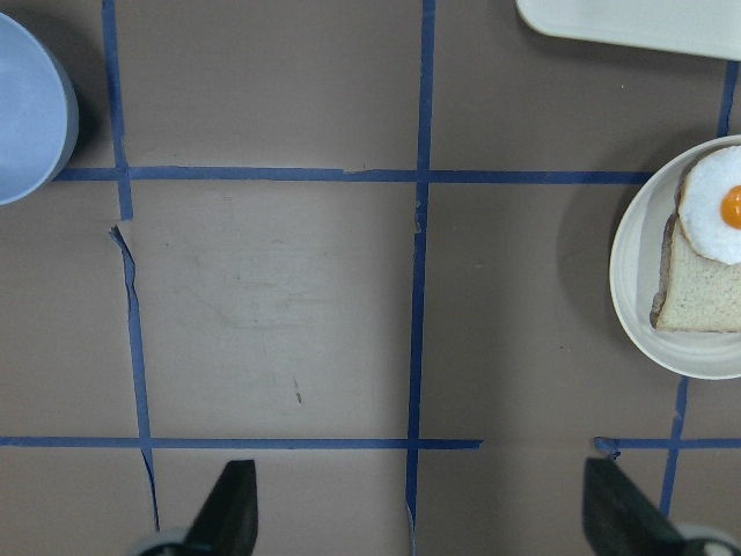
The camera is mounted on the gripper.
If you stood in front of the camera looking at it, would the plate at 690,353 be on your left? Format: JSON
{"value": "yes"}
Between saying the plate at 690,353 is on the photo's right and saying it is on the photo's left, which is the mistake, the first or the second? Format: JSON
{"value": "the second"}
